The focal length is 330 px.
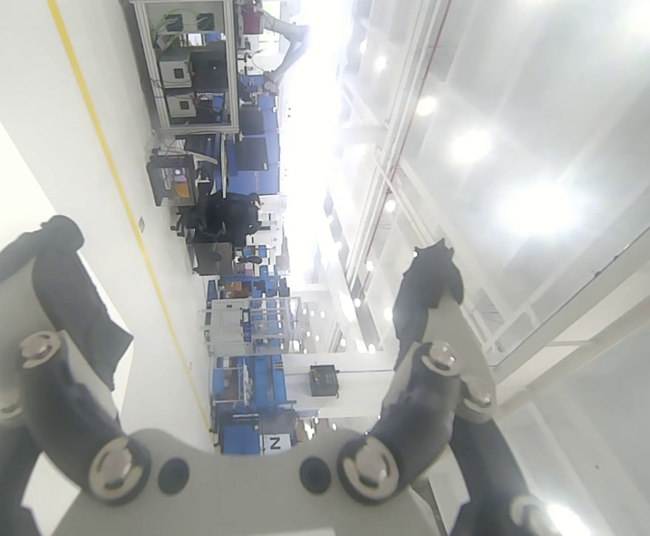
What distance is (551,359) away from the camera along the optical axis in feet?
19.424

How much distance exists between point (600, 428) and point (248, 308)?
5.152 meters

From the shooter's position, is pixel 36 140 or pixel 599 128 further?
pixel 599 128

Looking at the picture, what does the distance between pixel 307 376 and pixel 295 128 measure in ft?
16.758

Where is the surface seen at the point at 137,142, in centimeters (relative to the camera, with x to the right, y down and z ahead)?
(-159.8, -107.5, 245.0)

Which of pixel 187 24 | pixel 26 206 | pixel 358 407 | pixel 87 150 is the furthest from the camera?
pixel 358 407

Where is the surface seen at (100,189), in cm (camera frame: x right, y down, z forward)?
(-146.7, -51.0, 184.5)

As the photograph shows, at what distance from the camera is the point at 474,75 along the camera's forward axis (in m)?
5.883

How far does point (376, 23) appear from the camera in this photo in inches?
270.68

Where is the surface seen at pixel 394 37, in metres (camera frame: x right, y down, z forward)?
(1.347, -4.777, 6.887)

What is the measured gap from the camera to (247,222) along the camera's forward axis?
4195mm

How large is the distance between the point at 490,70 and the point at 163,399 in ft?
21.544

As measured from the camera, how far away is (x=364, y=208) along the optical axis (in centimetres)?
798.8

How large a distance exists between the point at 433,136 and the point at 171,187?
5508 mm

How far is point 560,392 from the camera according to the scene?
5.958 meters

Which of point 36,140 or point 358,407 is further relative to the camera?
point 358,407

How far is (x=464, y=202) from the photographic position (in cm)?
645.7

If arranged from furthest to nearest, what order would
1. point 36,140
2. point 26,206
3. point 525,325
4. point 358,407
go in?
1. point 358,407
2. point 525,325
3. point 36,140
4. point 26,206

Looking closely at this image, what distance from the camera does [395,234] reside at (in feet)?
25.176

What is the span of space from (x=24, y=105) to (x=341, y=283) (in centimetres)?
693.1

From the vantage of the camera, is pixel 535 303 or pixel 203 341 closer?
pixel 203 341

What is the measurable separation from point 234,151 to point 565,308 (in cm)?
492.4

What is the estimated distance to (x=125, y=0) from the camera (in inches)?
85.73
